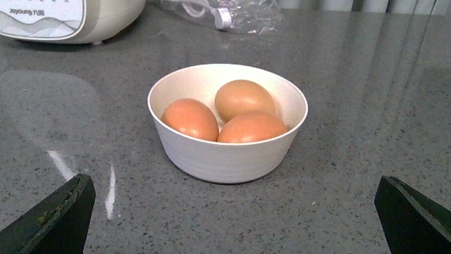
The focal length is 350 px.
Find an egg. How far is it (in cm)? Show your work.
Position in the image: (187, 115)
Edges: (168, 107), (218, 129)
Size in the image = √((218 − 168)² + (129 − 107)²) = 55 px
Physical size ≈ 4.2 cm
Distance = focal length × physical size ÷ size in the image = 350 × 4.2 ÷ 55 = 26.7 cm
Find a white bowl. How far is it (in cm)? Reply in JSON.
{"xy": [212, 161], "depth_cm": 22.8}
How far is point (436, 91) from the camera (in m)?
0.379
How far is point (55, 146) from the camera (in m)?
0.285
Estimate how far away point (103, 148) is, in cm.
28.2
